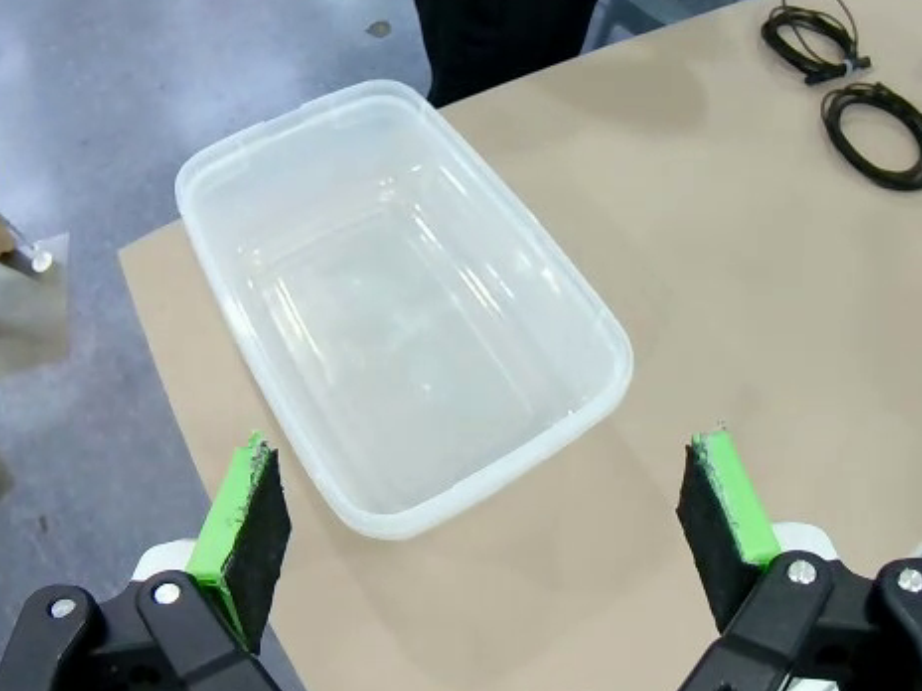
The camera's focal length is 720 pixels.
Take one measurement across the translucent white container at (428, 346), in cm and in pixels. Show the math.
True size ≈ 21.2 cm
Edges: (257, 379), (523, 208)
Size in pixels = √((523 - 257)² + (379 - 208)²) = 316 px
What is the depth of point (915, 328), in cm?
59.1
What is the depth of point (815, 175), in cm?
69.2
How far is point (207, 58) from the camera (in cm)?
209.4
